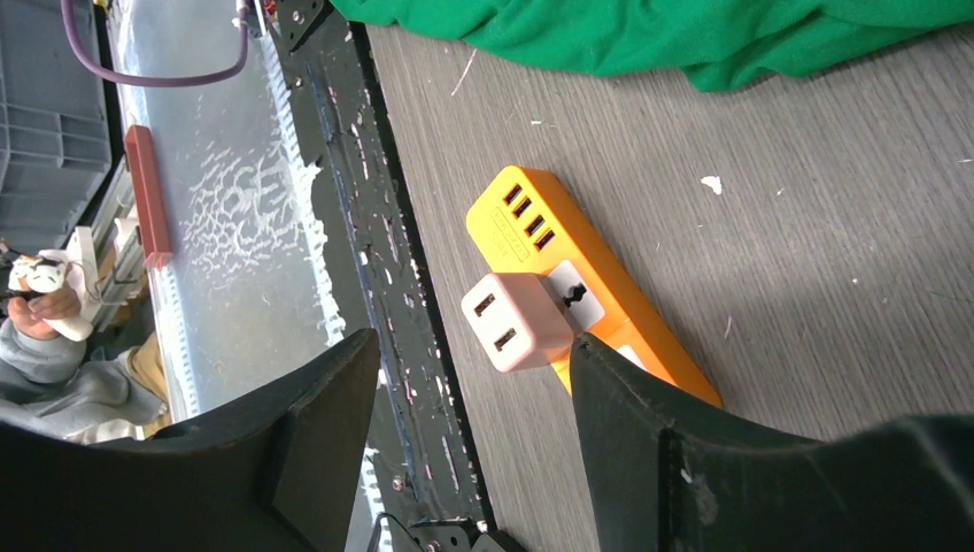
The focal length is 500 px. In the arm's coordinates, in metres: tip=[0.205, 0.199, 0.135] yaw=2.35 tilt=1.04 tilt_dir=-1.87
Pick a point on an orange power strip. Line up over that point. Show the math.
Orange power strip: pixel (535, 236)
Where the gripper would land: (610, 319)
Gap right in the picture ~ -0.041 m
Gap up in the picture ~ 0.040 m
Picture right, in the arm's axes = (cos(yaw), sin(yaw)) = (cos(2.35), sin(2.35)) = (-0.703, 0.711)
Picture up, in the arm's axes = (-sin(yaw), cos(yaw)) = (-0.711, -0.703)
Move = gap right * picture right + gap up * picture up = -0.041 * (-0.703, 0.711) + 0.040 * (-0.711, -0.703) = (0.000, -0.057) m
Target = tip + move = (0.205, 0.199) + (0.000, -0.057) = (0.205, 0.142) m
Length of the move = sqrt(0.000**2 + (-0.057)**2) = 0.057 m
Already lined up (within 0.02 m)? 0.057 >= 0.02, so no
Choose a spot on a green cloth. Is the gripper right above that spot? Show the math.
Green cloth: pixel (732, 40)
Where the gripper would land: (610, 319)
Gap right in the picture ~ 0.053 m
Gap up in the picture ~ 0.108 m
Picture right, in the arm's axes = (cos(yaw), sin(yaw)) = (cos(2.35), sin(2.35)) = (-0.703, 0.711)
Picture up, in the arm's axes = (-sin(yaw), cos(yaw)) = (-0.711, -0.703)
Move = gap right * picture right + gap up * picture up = 0.053 * (-0.703, 0.711) + 0.108 * (-0.711, -0.703) = (-0.114, -0.038) m
Target = tip + move = (0.205, 0.199) + (-0.114, -0.038) = (0.091, 0.161) m
Length of the move = sqrt((-0.114)**2 + (-0.038)**2) = 0.120 m
Lined up (within 0.02 m)? 0.120 >= 0.02, so no
